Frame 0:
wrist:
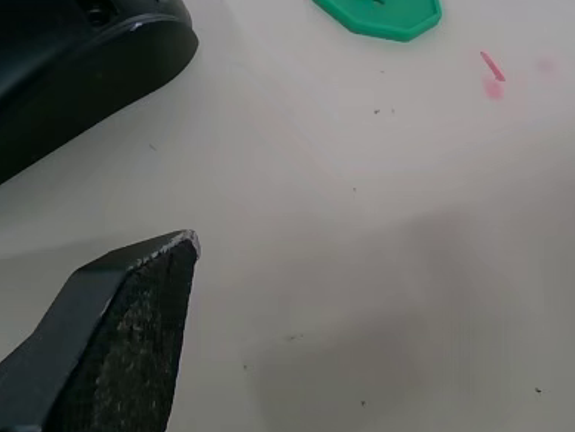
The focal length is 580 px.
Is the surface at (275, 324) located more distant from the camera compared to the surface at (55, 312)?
Yes.

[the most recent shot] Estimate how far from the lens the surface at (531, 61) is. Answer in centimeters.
19.4 cm.

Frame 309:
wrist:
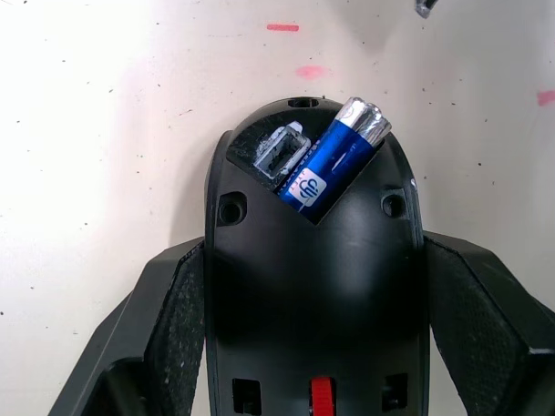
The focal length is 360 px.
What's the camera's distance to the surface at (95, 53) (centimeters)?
12.5 cm.

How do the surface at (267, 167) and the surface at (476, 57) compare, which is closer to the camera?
The surface at (267, 167).

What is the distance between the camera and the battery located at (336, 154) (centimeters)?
8.4 cm.

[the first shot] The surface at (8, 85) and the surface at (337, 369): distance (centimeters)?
8.9 cm.

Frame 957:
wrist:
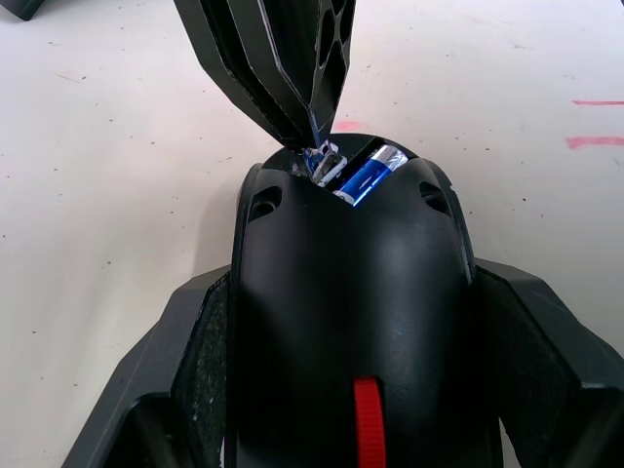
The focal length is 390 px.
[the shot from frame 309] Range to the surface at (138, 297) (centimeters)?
6.4 cm.

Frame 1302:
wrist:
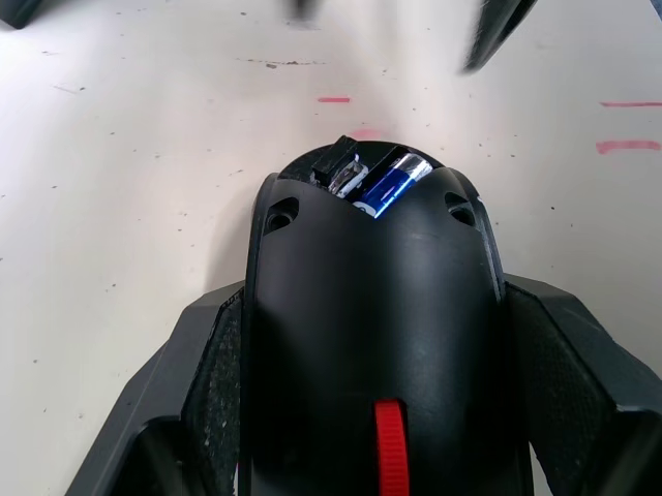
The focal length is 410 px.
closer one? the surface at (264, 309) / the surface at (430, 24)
The surface at (264, 309).

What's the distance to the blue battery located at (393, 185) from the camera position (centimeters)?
9.9 cm.

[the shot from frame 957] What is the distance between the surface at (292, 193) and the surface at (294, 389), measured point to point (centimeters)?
4.4 cm.

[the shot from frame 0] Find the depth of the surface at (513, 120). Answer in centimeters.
17.6 cm.

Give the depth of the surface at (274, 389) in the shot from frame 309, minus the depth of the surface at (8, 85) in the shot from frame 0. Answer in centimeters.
-4.1 cm.

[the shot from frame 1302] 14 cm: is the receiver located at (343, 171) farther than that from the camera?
No.

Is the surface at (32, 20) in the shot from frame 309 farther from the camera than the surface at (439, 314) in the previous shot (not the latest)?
Yes.

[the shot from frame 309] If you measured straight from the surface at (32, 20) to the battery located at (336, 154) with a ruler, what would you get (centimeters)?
12.2 cm.

